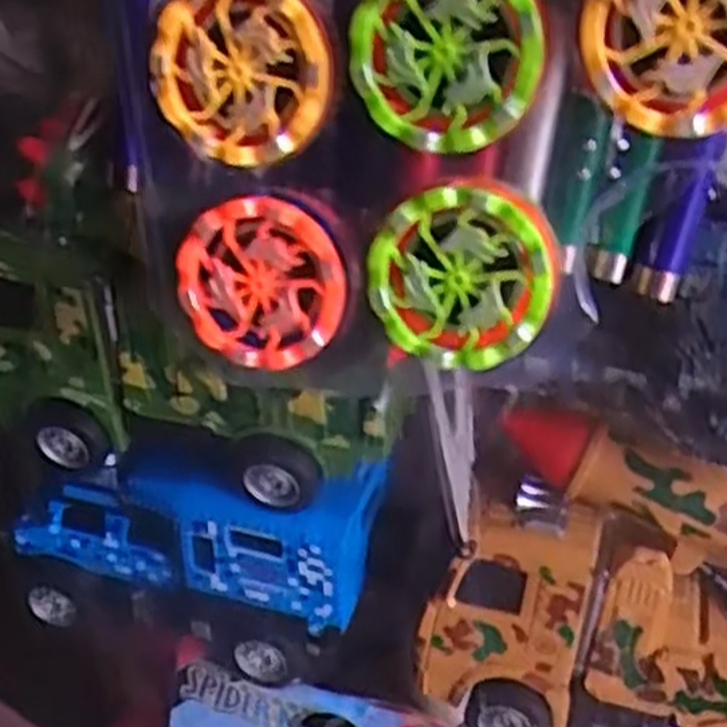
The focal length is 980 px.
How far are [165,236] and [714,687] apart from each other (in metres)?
0.221

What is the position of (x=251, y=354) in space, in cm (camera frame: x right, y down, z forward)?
(-2.8, -0.2, 24.7)

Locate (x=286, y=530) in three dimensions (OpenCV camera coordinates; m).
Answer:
(-0.026, 0.056, 0.329)

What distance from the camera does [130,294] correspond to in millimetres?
301

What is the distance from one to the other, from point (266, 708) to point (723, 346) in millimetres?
239

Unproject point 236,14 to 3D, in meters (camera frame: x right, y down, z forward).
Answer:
(-0.029, -0.080, 0.228)

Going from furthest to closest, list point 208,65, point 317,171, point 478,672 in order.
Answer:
point 478,672
point 317,171
point 208,65

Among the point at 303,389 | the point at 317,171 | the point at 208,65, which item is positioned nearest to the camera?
the point at 208,65

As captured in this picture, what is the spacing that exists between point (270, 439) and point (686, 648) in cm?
15.1

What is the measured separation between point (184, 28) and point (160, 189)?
50 millimetres

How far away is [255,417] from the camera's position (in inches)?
12.31

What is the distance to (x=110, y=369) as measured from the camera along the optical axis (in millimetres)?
321

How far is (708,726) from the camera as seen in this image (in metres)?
0.314

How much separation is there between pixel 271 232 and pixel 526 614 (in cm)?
16.0

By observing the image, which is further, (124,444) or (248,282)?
(124,444)

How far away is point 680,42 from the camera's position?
0.200m

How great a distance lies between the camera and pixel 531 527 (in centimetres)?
31.6

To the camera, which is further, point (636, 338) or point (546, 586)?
point (546, 586)

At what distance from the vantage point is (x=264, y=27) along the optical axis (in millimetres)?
225

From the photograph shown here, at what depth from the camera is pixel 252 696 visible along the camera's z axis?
0.389m

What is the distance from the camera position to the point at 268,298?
241 millimetres

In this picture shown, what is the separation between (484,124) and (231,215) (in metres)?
0.064

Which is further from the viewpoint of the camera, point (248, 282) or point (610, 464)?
point (610, 464)
